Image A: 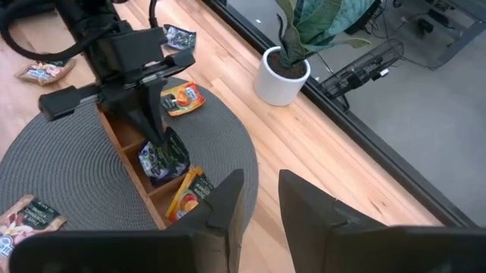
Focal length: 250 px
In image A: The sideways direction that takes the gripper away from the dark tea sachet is right.
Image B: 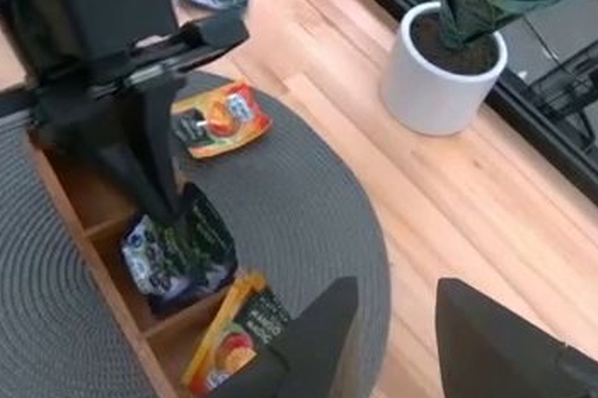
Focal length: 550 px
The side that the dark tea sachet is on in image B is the left.
